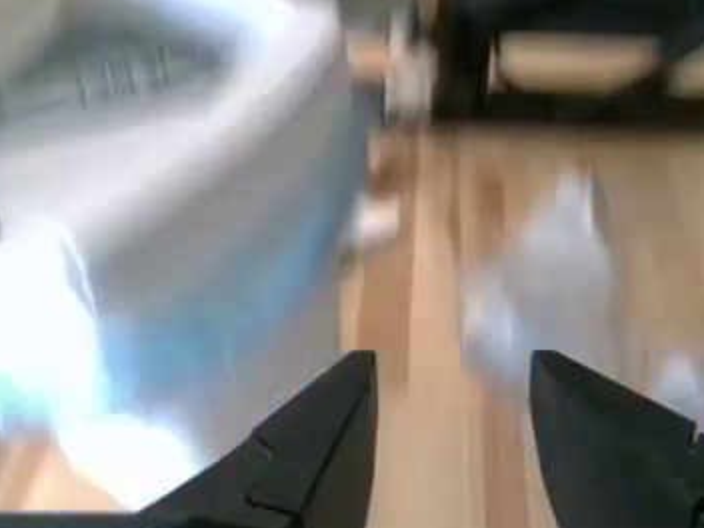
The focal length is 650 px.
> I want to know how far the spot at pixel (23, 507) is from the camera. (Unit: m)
0.460m
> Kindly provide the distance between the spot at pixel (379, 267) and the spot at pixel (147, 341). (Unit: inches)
15.0in
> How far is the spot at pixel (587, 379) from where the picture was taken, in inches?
3.5in
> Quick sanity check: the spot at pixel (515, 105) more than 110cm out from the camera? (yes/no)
No
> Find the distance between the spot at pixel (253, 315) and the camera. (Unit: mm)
241mm
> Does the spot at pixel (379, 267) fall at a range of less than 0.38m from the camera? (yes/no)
No
